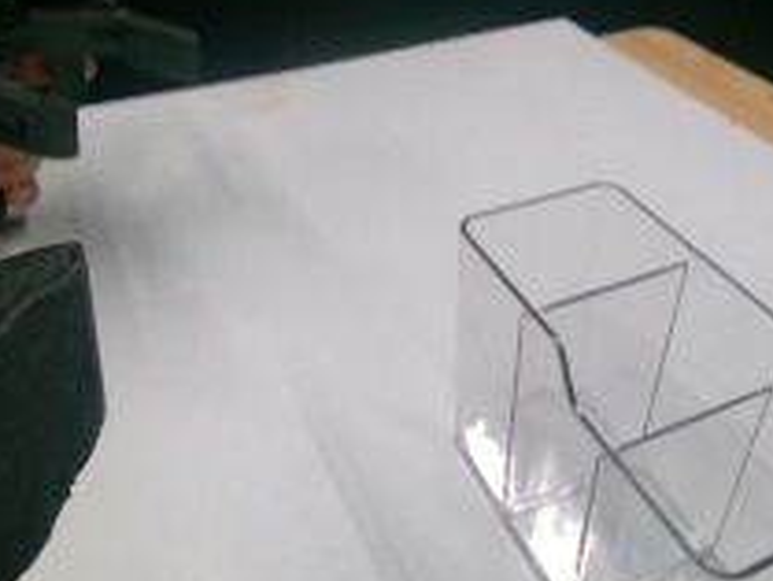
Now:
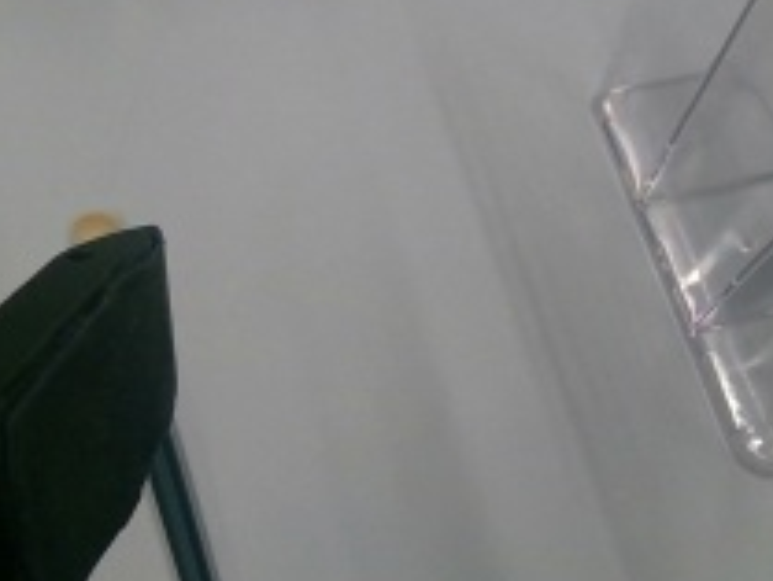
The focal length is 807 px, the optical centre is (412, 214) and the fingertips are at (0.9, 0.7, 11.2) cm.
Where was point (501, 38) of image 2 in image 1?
[369, 400]
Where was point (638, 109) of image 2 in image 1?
[482, 436]
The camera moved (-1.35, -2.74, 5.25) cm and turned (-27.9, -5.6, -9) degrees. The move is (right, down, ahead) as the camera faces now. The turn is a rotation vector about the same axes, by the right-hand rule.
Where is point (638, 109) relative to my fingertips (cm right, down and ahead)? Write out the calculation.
Match in image 1: (482, 436)
Lens distortion: small
With the camera's turn undone = (482, 436) rotated by (27.9, 5.6, 9) degrees = (558, 51)
Disparity in x = 558 − 638 = -80 px
Pixels from centre = 558 − 412 = 146 px
Depth = (focal length × move right − pixels from centre × move ahead) ÷ disparity = (807 × (-1.35) − 146 × 5.25) ÷ (-80) = (-1089.45 − 766.5) ÷ (-80) = -1855.95 ÷ (-80) = 23.2 cm
Right of the camera = (x − centre x) × depth ÷ focal length = (638 − 412) × 23.2 ÷ 807 = 6.5 cm
Down from the camera = (y − centre y) × depth ÷ focal length = (109 − 214) × 23.2 ÷ 807 = -3.0 cm
Offset = (right, down, depth) − fingertips = (6.5, -3.0, 23.2) − (0.9, 0.7, 11.2) = (5.6, -3.7, 12.0) cm
Would the fingertips close on that exact spot? no
